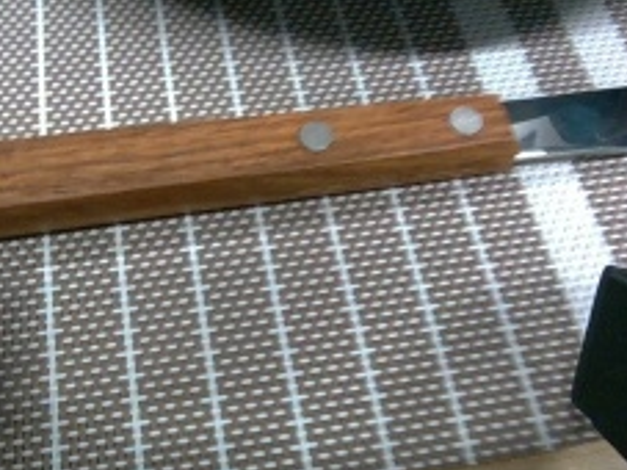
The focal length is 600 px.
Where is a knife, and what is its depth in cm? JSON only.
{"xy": [236, 164], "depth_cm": 10.1}
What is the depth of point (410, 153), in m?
0.103
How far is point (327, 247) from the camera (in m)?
0.107
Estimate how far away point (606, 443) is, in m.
0.093
